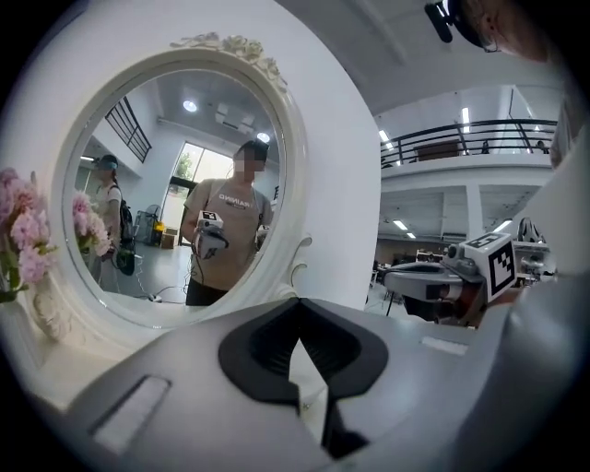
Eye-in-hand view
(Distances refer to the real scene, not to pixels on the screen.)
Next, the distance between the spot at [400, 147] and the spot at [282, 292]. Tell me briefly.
Around 3525 mm.

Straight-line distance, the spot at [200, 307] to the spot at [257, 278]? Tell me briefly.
Roughly 121 mm in a straight line.

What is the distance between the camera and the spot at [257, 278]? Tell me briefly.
Approximately 248 mm.

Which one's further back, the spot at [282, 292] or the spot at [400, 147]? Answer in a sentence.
The spot at [400, 147] is the more distant one.

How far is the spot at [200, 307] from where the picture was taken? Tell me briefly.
206 mm or so.

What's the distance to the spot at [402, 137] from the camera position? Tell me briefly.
Close to 2193 mm.

